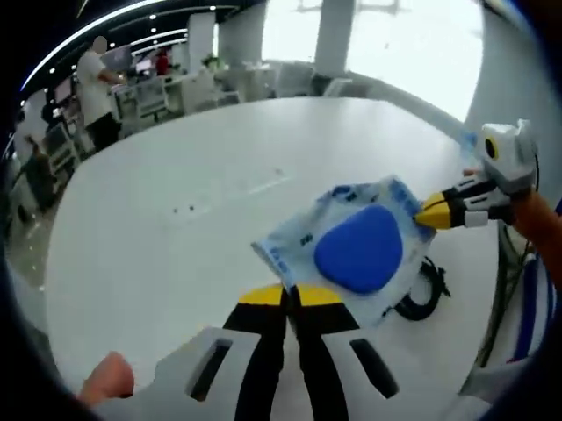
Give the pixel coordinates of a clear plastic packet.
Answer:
(347, 250)

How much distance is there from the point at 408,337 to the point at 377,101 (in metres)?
1.737

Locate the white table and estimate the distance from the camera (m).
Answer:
(192, 194), 0.338 m

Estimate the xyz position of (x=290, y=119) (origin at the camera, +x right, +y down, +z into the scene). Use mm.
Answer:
(7, -328, 656)

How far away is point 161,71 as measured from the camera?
3.053m

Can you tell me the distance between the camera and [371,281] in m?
0.142

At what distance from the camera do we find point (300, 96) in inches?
84.60

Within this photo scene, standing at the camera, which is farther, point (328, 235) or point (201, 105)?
point (201, 105)

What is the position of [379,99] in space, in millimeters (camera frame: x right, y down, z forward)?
(1176, -1373, 1907)

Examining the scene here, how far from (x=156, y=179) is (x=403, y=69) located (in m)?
2.529

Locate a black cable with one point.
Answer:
[424, 296]

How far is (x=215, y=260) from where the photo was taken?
0.250 m

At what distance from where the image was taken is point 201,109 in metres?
2.263

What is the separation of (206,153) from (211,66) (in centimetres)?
279.4

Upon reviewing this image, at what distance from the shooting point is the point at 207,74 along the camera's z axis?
200.0 cm

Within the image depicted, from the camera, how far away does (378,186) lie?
20.7cm

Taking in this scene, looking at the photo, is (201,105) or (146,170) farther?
(201,105)

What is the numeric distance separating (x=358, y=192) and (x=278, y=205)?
6.66 inches

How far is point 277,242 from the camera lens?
0.139 m

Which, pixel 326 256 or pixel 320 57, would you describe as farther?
pixel 320 57
